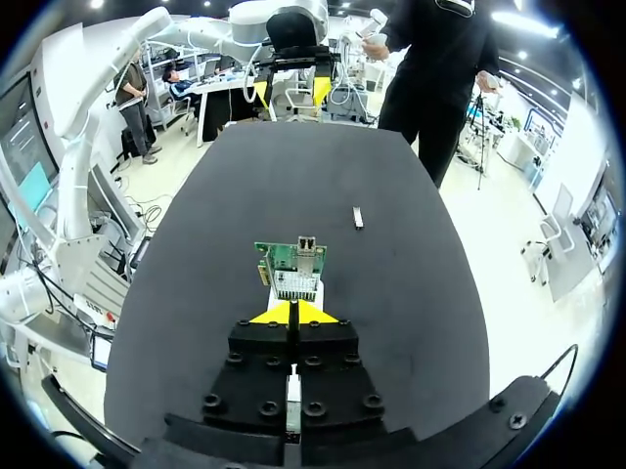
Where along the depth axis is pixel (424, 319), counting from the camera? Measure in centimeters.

25.7 cm

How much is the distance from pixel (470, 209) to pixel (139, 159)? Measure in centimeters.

410.4 cm

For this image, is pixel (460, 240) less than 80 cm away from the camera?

Yep

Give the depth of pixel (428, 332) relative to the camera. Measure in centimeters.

24.2 cm

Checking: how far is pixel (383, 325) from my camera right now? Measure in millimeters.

259 mm

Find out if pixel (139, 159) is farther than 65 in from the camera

Yep

